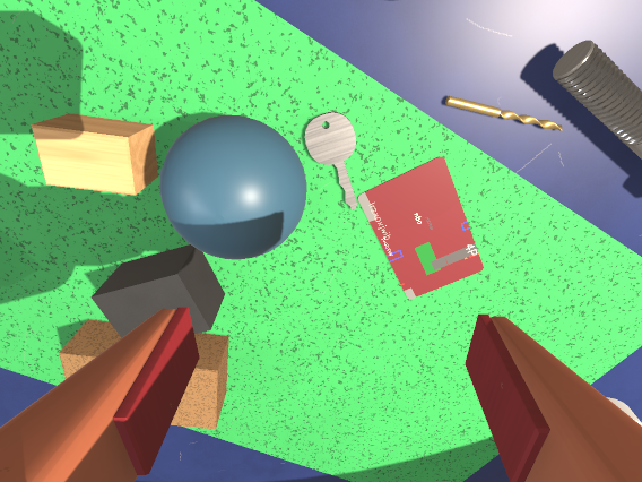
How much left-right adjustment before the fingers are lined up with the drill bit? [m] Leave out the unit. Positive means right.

+0.086

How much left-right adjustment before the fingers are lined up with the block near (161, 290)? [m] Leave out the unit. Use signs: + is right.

-0.098

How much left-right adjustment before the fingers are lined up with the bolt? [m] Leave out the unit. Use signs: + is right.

+0.143

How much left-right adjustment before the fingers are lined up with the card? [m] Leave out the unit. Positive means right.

+0.054

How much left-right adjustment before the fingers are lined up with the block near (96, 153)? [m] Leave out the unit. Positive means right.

-0.113

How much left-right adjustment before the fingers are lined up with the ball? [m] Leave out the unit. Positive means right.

-0.041

